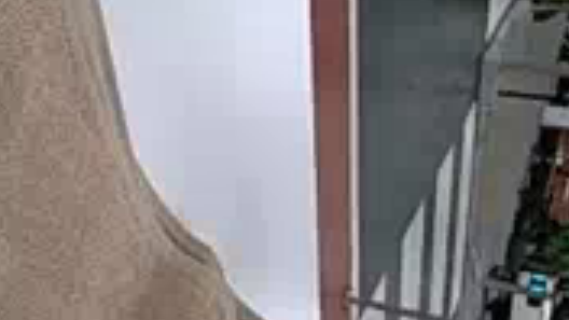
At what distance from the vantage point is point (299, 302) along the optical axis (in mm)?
556

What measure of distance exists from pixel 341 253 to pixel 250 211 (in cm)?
327.7

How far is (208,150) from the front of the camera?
1.289 feet

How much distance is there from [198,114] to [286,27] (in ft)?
0.337

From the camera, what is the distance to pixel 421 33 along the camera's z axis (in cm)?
458.4

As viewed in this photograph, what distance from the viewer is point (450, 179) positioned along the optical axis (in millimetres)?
6096

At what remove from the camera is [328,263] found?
3.513m

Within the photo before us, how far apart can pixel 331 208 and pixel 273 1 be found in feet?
10.039

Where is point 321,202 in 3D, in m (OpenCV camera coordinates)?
(0.163, 0.200, 3.323)

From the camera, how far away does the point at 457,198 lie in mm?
6549

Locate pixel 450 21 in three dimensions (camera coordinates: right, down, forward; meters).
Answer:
(1.184, -1.003, 5.313)

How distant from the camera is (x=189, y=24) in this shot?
35.5 centimetres

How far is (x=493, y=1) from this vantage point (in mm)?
6853

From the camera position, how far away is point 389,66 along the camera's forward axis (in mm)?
3995

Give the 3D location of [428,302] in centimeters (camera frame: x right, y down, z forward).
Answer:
(117.1, 118.7, 594.6)
